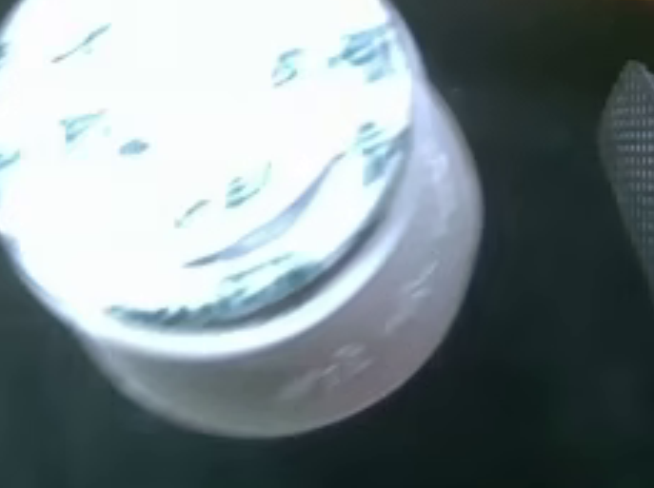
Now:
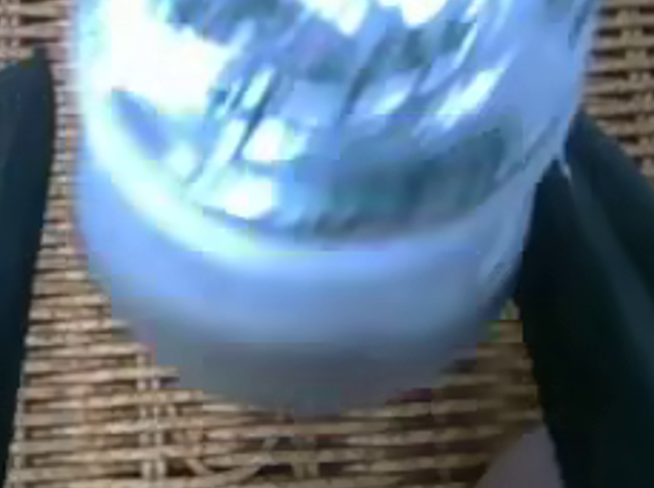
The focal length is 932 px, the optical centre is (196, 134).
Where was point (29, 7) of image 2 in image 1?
out of view
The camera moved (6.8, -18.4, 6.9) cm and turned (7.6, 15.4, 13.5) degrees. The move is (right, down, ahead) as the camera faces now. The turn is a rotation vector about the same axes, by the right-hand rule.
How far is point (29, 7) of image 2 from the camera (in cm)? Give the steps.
In image 1: out of view, so can't triangulate
Estimated depth ≈ 21.5 cm
